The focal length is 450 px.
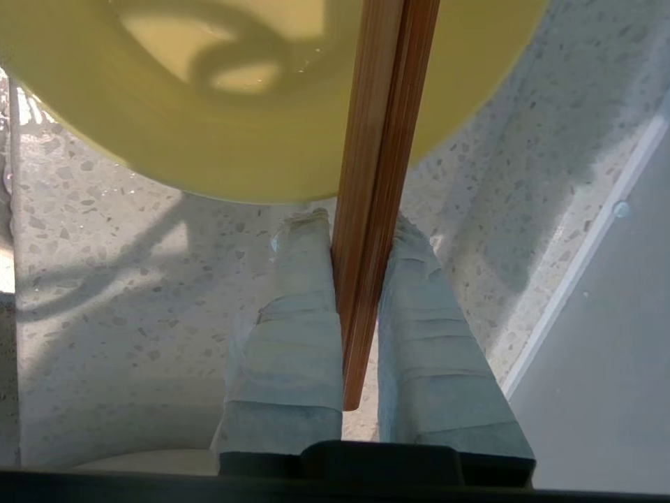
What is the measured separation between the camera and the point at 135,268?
0.519ft

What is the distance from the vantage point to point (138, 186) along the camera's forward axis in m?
0.146

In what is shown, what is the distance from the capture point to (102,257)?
154mm

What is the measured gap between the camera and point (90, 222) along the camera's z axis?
0.148 meters

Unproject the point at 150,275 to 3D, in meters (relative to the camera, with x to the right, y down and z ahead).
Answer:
(-0.068, 0.009, 0.161)

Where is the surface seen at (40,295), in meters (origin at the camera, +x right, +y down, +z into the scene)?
(-0.104, 0.016, 0.152)

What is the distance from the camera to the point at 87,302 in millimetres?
158

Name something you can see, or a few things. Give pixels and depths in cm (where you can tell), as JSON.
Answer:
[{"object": "chopsticks", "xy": [380, 175]}, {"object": "bowl", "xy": [195, 133]}, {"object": "speckled counter", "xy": [125, 293], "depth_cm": 16.1}]

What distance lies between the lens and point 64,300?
155 millimetres

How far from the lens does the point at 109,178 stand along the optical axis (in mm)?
142

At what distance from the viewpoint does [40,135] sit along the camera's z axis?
0.131 metres
